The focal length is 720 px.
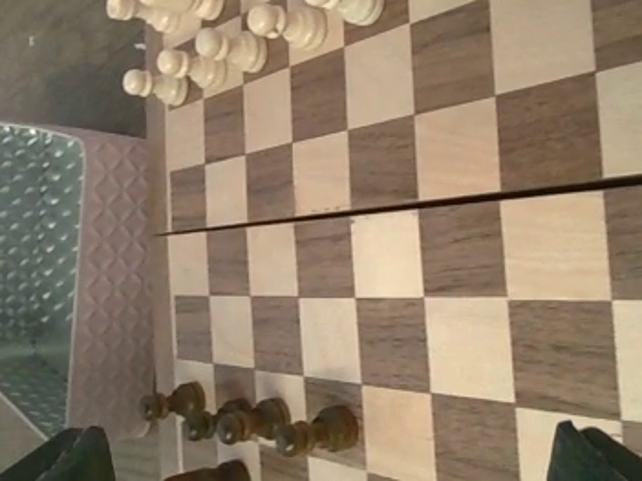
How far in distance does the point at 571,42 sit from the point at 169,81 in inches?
7.69

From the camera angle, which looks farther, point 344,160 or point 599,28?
point 344,160

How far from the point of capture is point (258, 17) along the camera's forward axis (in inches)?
9.69

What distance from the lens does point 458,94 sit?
0.214 meters

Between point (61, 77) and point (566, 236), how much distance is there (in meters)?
0.419

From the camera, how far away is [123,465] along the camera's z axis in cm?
43.9

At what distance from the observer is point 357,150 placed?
246mm

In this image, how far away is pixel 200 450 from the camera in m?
0.326

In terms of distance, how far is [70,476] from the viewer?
0.081 m

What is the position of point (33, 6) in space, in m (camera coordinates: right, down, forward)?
(-0.223, -0.182, 0.543)

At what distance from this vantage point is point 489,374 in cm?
20.9

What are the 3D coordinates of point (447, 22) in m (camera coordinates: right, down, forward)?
(0.039, -0.067, 0.216)

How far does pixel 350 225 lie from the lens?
0.820 feet

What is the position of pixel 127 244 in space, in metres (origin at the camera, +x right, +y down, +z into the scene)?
(-0.103, 0.002, 0.379)

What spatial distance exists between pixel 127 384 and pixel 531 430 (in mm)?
258

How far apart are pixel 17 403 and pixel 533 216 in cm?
36.3

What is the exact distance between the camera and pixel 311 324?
267mm

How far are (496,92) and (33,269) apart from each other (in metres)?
0.413

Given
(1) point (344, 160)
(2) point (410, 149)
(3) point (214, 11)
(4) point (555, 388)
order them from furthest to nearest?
(3) point (214, 11)
(1) point (344, 160)
(2) point (410, 149)
(4) point (555, 388)

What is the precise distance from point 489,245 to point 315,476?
0.383 feet

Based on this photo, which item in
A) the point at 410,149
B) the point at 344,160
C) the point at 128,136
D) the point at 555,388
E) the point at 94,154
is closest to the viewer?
the point at 555,388

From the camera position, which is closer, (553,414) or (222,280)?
(553,414)
